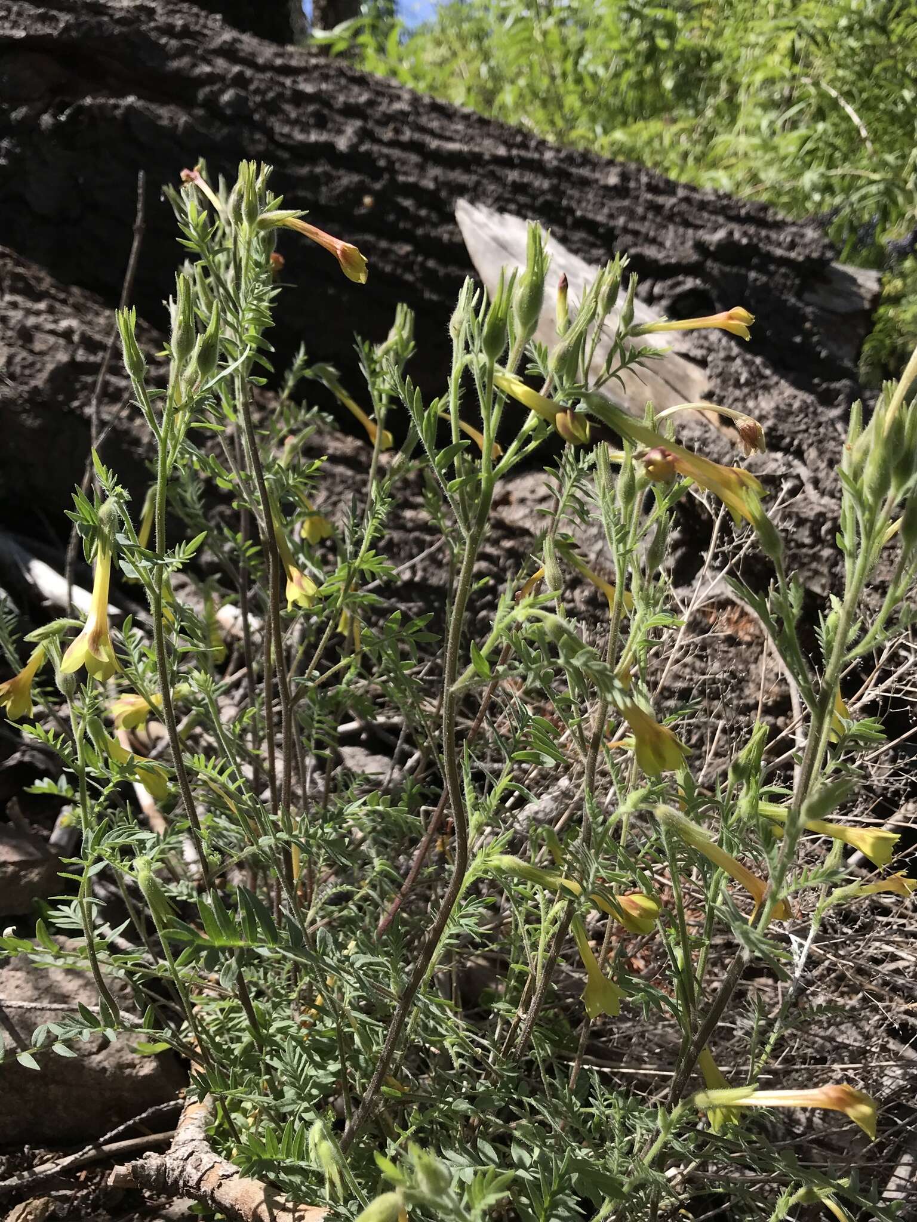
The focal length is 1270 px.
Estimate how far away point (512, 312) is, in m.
0.261
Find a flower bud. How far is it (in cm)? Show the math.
Pixel: (529, 287)
Edges: (523, 342), (537, 226)
Apparent span = sqrt((537 - 523)^2 + (342 - 226)^2) = 117 px
Physical span: about 2.4 cm
Distance = focal length * physical span / apparent span = 1270 * 2.4 / 117 = 26.1 cm
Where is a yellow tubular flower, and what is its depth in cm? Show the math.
Pixel: (800, 1098)
Edges: (695, 1095), (876, 1107)
Apparent span = sqrt((876 - 695)^2 + (1107 - 1095)^2) = 181 px
Physical span: about 3.7 cm
Distance = focal length * physical span / apparent span = 1270 * 3.7 / 181 = 26.0 cm
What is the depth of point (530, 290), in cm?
25.5
